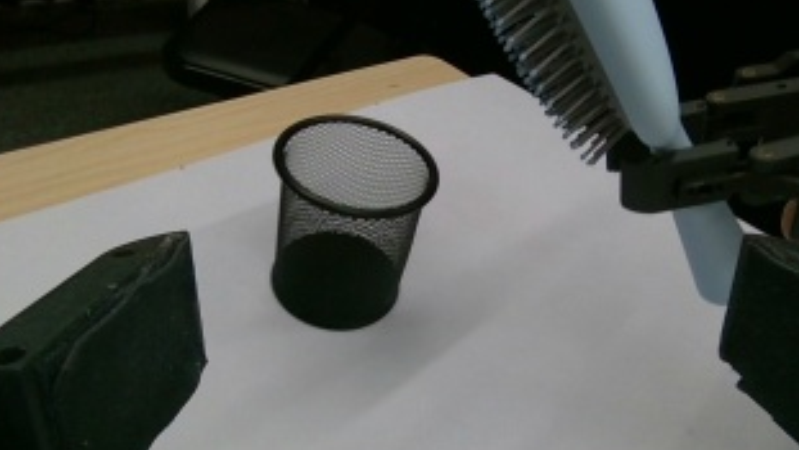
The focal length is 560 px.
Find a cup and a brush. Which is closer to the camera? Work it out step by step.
Cup: pixel (355, 171), depth ≈ 35.2 cm
Brush: pixel (563, 1), depth ≈ 16.9 cm
Comparison: 16.9 < 35.2
Closer: brush
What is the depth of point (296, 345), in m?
0.327
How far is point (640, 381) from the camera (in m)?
0.366
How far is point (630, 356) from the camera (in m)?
0.380
